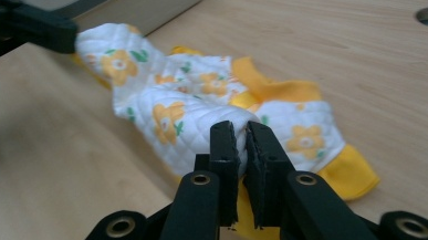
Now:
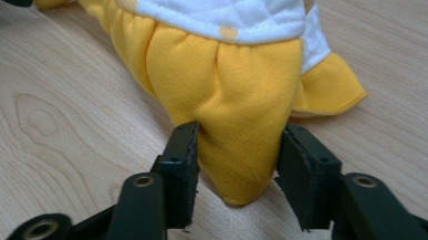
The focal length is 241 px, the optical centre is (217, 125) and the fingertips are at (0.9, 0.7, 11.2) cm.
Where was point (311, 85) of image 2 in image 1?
[333, 174]
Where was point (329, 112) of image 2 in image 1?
[351, 196]
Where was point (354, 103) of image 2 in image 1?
[371, 187]
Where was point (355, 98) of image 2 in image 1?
[371, 184]
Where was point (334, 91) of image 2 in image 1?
[352, 178]
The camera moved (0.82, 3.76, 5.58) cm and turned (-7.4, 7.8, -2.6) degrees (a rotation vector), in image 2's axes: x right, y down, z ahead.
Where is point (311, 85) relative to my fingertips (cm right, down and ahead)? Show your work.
Match in image 1: (333, 174)
Lens distortion: small
With the camera's turn undone = (333, 174) rotated by (7.4, -7.8, 2.6) degrees = (292, 145)
Parallax in y = 145 - 85 = 60 px
Pixels from centre = 145 - 125 = 20 px
Depth = (focal length * move down - pixels from centre * move ahead) / parallax = (241 * 3.76 - 20 * 5.58) / 60 = (906.16 - 111.6) / 60 = 794.56 / 60 = 13.2 cm
Right of the camera = (x - centre x) * depth / focal length = (311 - 217) * 13.2 / 241 = 5.1 cm
Down from the camera = (y - centre y) * depth / focal length = (85 - 125) * 13.2 / 241 = -2.2 cm
Offset = (right, down, depth) - fingertips = (5.1, -2.2, 13.2) - (0.9, 0.7, 11.2) = (4.2, -2.9, 2.0) cm
Between the fingers? no
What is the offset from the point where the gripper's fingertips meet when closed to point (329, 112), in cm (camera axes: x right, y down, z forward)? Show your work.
Match in image 1: (351, 196)
Lens distortion: small
With the camera's turn undone = (351, 196) rotated by (7.4, -7.8, 2.6) degrees = (305, 165)
Parallax in y = 165 - 112 = 53 px
Pixels from centre = 165 - 125 = 40 px
Depth = (focal length * move down - pixels from centre * move ahead) / parallax = (241 * 3.76 - 40 * 5.58) / 53 = (906.16 - 223.2) / 53 = 682.96 / 53 = 12.9 cm
Right of the camera = (x - centre x) * depth / focal length = (329 - 217) * 12.9 / 241 = 6.0 cm
Down from the camera = (y - centre y) * depth / focal length = (112 - 125) * 12.9 / 241 = -0.7 cm
Offset = (right, down, depth) - fingertips = (6.0, -0.7, 12.9) - (0.9, 0.7, 11.2) = (5.1, -1.4, 1.7) cm
Between the fingers? no
